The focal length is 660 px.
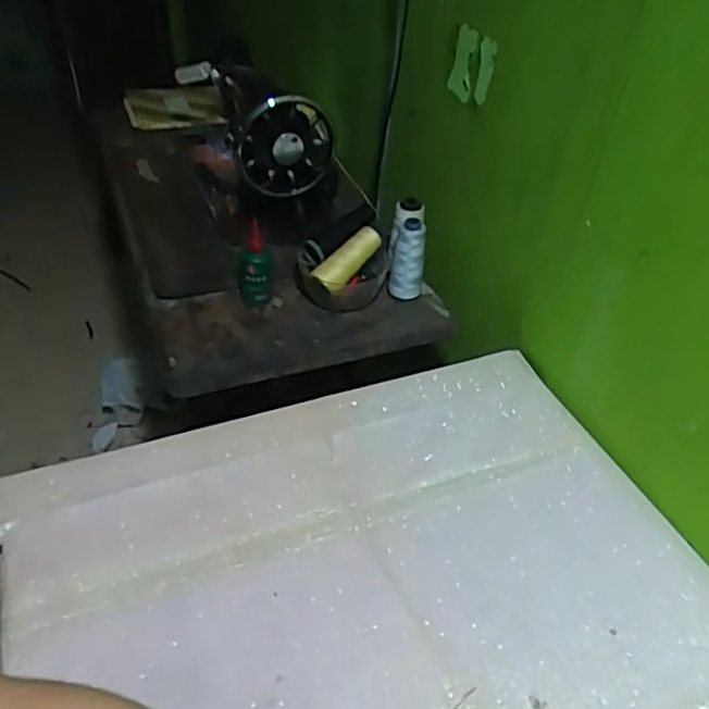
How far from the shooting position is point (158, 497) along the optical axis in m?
0.641

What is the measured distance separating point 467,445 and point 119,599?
367 mm

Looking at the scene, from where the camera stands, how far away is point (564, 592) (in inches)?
23.24

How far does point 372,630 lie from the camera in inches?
21.96

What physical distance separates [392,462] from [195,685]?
0.279 m

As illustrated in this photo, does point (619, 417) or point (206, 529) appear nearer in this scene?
point (206, 529)

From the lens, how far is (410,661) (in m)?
0.541

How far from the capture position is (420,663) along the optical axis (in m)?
0.540

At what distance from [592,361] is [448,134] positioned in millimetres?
356

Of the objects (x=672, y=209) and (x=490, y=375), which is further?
(x=490, y=375)

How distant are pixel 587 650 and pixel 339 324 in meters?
0.473

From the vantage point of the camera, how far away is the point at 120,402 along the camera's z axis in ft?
5.266

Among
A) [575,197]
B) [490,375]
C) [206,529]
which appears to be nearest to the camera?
[206,529]

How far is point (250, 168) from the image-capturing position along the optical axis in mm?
833

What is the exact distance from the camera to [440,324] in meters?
0.866

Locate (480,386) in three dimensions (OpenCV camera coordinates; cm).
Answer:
(14.5, 3.7, 76.8)

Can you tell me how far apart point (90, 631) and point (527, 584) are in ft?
1.235

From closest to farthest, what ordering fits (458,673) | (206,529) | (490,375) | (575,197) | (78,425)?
(458,673), (206,529), (575,197), (490,375), (78,425)

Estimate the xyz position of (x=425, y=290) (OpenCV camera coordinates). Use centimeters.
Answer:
(9.6, -8.6, 89.8)

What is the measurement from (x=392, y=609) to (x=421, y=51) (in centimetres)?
64.5

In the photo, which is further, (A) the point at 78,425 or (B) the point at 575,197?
(A) the point at 78,425

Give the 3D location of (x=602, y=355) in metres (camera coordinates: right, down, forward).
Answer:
(0.265, 0.001, 0.709)

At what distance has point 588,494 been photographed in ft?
2.203
